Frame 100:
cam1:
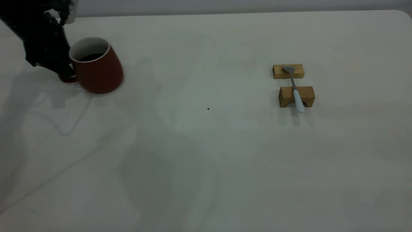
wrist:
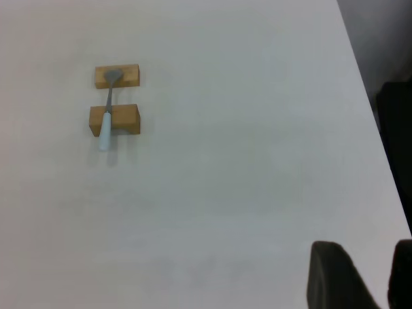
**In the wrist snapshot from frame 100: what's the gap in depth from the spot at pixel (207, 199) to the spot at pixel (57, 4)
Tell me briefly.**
7.0 inches.

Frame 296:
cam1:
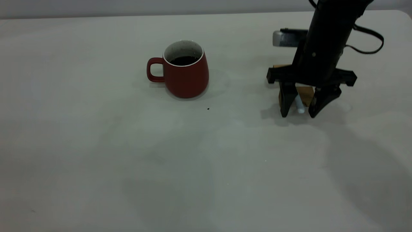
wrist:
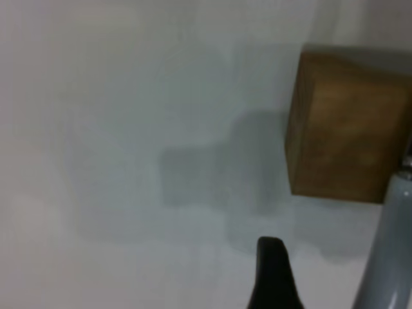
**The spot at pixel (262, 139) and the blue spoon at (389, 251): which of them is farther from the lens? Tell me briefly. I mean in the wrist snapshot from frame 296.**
That's the spot at pixel (262, 139).

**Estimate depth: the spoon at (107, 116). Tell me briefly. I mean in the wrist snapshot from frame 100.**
About 20.7 inches from the camera.

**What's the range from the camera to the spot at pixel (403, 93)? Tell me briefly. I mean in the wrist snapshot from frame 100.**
About 32.9 inches from the camera.

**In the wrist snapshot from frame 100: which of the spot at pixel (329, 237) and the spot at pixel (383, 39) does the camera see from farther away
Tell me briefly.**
The spot at pixel (383, 39) is further.

